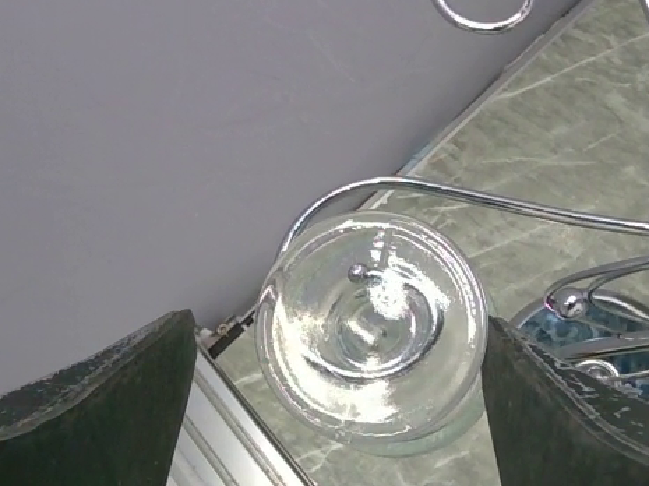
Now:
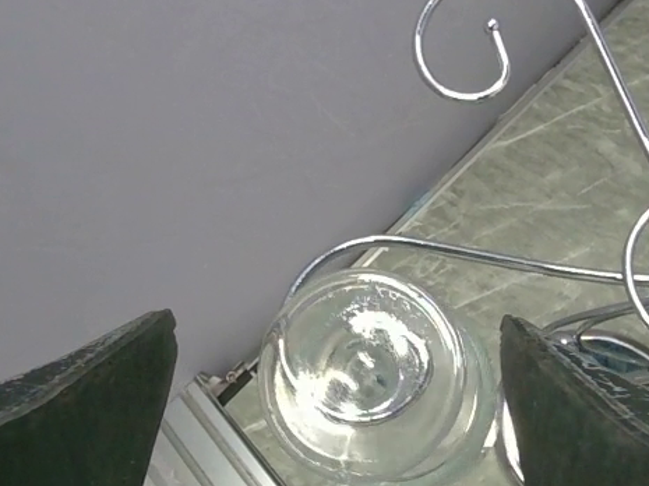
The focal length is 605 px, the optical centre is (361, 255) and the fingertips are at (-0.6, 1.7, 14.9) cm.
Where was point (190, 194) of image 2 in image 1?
[181, 137]
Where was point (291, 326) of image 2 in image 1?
[291, 274]
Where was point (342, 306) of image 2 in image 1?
[349, 253]
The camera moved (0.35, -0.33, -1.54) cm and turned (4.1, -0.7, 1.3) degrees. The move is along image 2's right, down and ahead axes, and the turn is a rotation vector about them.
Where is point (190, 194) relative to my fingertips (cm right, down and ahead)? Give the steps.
In image 1: (181, 137)
Lens distortion: small
Corrected for the turn = (181, 137) rotated by (-4.1, 0.7, -1.3) degrees = (189, 186)
Shift in y = 186 − 194 = -8 px, too small to triangulate
Estimated depth ≈ 37.6 cm
Right of the camera = (x − centre x) × depth ÷ focal length = (190 − 361) × 37.6 ÷ 605 = -10.6 cm
Down from the camera = (y − centre y) × depth ÷ focal length = (194 − 255) × 37.6 ÷ 605 = -3.8 cm
Offset = (right, down, depth) − fingertips = (-10.6, -3.8, 37.6) − (-0.6, 1.7, 14.9) = (-10.0, -5.5, 22.7) cm
Is that point where the fingertips would close? no
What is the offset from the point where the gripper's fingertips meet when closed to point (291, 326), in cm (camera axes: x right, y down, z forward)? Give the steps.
In image 1: (291, 274)
Lens distortion: small
Corrected for the turn = (291, 274) rotated by (-4.1, 0.7, -1.3) degrees = (299, 319)
Shift in x = 299 − 291 = 8 px, too small to triangulate
Estimated depth ≈ 16.6 cm
Right of the camera = (x − centre x) × depth ÷ focal length = (291 − 361) × 16.6 ÷ 605 = -1.9 cm
Down from the camera = (y − centre y) × depth ÷ focal length = (326 − 255) × 16.6 ÷ 605 = 1.9 cm
Offset = (right, down, depth) − fingertips = (-1.9, 1.9, 16.6) − (-0.6, 1.7, 14.9) = (-1.3, 0.2, 1.7) cm
Is that point where the fingertips would close? maybe
